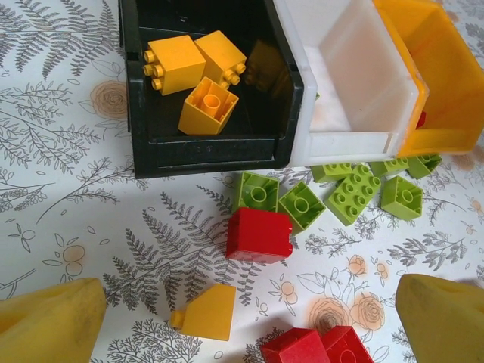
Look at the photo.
Input: Going sideways, which direction moves the gripper away from the black bin at x=212, y=147: right or left?
Options: right | left
Output: right
Input: in the frame, does the black bin at x=212, y=147 sit left or right of the loose green bricks?
Options: left | right
Output: left
Input: right or left: the single yellow brick at x=208, y=311 position relative to gripper in the photo?
Options: right | left
Output: left
Input: If the robot picked up the single yellow brick at x=208, y=311 and carried it over to the loose red brick at x=259, y=235, would it move up or down in the image?
Options: down | up
Output: up
Input: On the screen, to get to the black bin at x=212, y=147, which vertical direction does the loose red brick at x=259, y=235 need to take?
Options: down | up
Output: up
Input: The loose green bricks: which way does the loose red brick at x=259, y=235 have to move to get there, right or left?
Options: right | left
Output: right
Input: The single yellow brick at x=208, y=311 stays put; to reach it, must the loose green bricks move farther from the camera or closer to it?
Options: farther | closer
Output: closer
Input: Suppose the gripper extends 6.1 cm forward. Do the fingertips end up short of the point level with the black bin at x=212, y=147?
Options: No | Yes
Output: Yes
